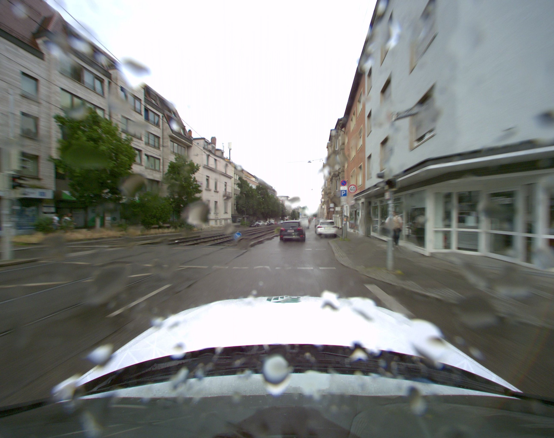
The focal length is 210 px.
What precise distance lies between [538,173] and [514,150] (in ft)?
3.77

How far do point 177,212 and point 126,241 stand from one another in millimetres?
9899

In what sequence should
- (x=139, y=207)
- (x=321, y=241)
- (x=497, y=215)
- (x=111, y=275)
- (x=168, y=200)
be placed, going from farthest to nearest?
(x=168, y=200) → (x=139, y=207) → (x=321, y=241) → (x=497, y=215) → (x=111, y=275)

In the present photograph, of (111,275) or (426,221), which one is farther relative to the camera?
(426,221)

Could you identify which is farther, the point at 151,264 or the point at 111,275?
the point at 151,264

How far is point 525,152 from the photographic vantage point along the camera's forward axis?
4327mm

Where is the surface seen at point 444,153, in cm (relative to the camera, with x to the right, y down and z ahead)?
(503, -197, 639)

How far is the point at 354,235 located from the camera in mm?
16910

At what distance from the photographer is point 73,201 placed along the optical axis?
753 inches

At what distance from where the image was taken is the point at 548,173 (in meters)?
4.71

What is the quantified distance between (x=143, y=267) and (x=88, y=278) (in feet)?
4.77

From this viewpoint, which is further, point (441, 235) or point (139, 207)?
point (139, 207)

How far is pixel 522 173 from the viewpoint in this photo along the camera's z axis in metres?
4.90

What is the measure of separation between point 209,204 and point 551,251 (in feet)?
126

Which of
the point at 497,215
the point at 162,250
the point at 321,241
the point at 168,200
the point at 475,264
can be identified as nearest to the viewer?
the point at 475,264

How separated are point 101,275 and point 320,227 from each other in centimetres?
1414

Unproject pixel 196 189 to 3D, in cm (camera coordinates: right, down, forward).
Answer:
(-1216, -404, 2981)

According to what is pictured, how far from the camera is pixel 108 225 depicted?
76.3 feet

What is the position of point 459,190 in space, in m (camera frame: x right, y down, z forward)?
(5.92, -0.89, 6.86)

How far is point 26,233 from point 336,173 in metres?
36.2

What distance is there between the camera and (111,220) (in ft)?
78.2

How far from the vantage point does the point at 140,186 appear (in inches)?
1110

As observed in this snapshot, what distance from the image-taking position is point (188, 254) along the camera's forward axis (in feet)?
31.4
